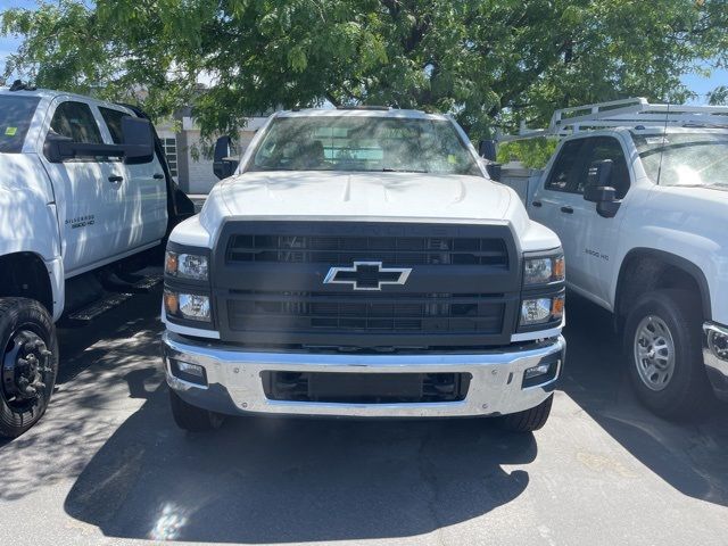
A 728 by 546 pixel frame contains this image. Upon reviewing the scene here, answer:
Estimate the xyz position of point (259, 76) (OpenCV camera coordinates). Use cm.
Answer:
(-130, -245, 812)

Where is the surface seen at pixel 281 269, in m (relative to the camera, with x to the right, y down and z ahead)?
(-0.41, -0.02, 3.23)

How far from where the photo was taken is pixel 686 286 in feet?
15.0

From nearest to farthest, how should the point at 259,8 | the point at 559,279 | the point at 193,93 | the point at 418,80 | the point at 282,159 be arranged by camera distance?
1. the point at 559,279
2. the point at 282,159
3. the point at 259,8
4. the point at 418,80
5. the point at 193,93

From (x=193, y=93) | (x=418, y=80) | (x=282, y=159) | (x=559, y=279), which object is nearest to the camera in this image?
(x=559, y=279)

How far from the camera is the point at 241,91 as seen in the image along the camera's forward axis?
8328mm

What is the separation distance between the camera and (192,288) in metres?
3.29

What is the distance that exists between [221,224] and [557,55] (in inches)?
288

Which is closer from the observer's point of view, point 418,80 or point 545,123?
point 418,80

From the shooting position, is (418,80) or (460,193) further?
(418,80)

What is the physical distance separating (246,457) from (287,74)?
548 centimetres

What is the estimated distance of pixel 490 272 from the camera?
3.28 metres

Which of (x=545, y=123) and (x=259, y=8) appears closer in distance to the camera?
(x=259, y=8)

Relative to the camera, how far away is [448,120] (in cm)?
543

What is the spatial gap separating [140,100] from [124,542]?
8.85 metres

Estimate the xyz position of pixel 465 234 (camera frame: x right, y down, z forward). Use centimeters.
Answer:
(51, -19, 328)

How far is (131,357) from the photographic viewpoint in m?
5.72

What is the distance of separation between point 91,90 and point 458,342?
289 inches

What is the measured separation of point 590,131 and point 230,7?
12.0ft

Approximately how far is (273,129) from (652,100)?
6595mm

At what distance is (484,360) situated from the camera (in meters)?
3.23

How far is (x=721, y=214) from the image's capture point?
3.97 meters

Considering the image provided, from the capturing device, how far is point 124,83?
8.86 meters
